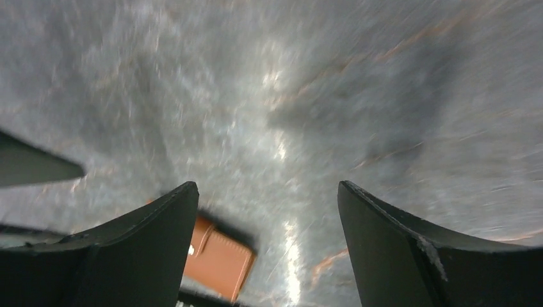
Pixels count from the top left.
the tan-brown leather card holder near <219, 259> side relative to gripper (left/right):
left
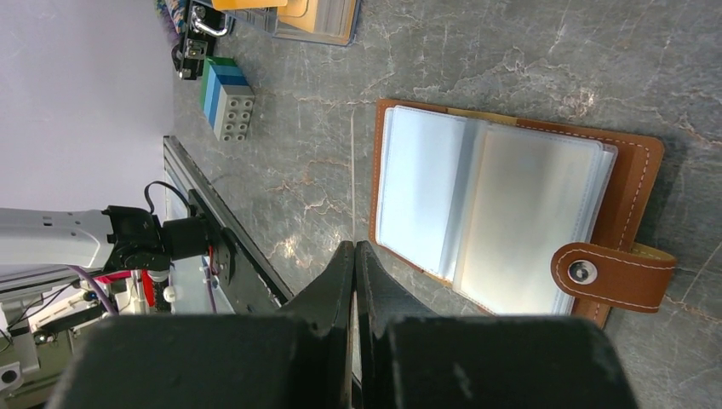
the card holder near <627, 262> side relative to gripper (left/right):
right
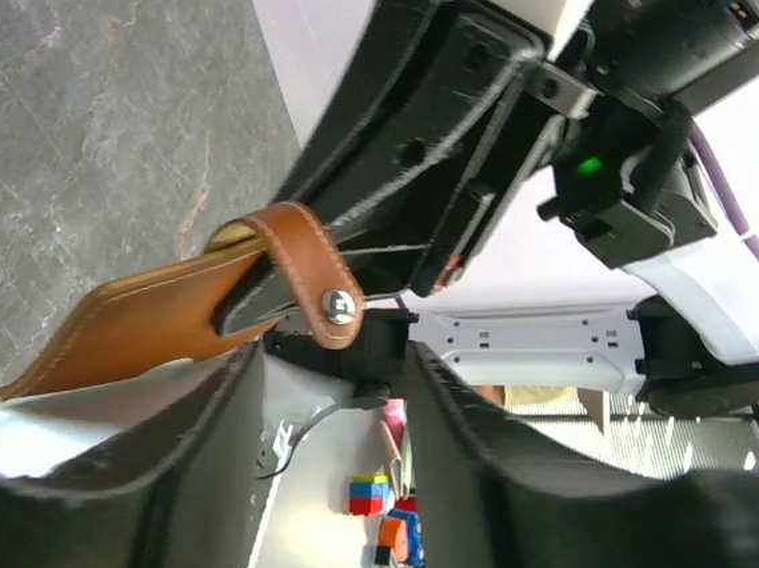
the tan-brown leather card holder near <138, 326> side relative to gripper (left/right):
left
